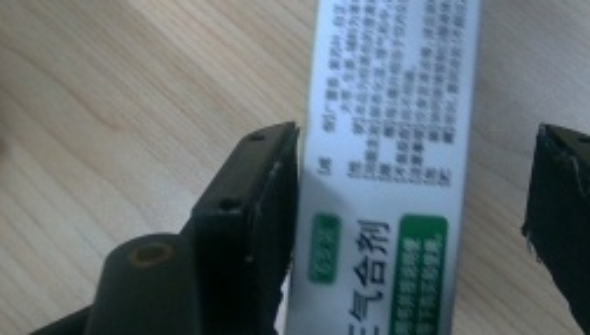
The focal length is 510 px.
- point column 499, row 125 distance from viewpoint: 0.168 meters.
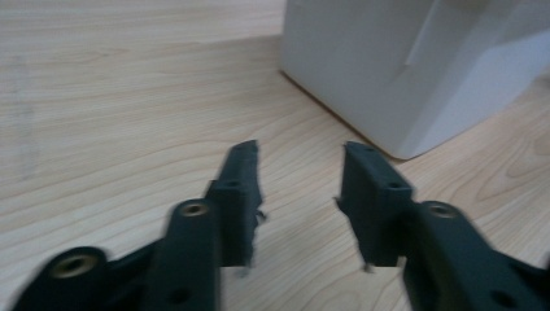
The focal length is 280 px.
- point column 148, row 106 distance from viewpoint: 0.212 meters.
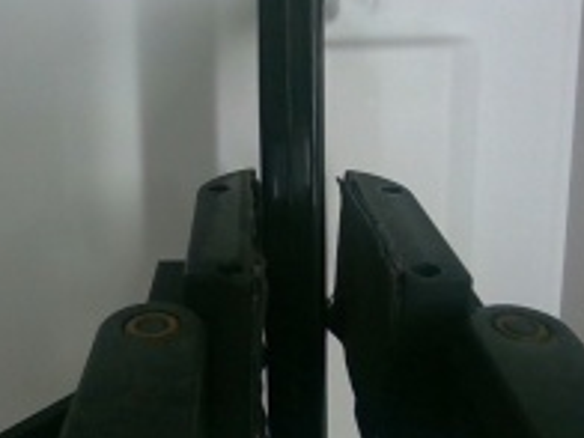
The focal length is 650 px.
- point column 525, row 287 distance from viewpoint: 0.182 meters.
